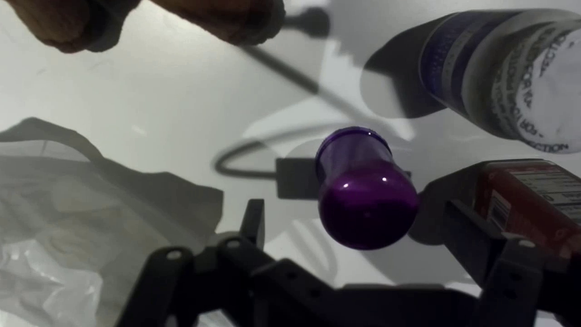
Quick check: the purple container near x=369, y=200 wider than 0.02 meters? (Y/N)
Y.

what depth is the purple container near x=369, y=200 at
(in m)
Approximately 0.134 meters.

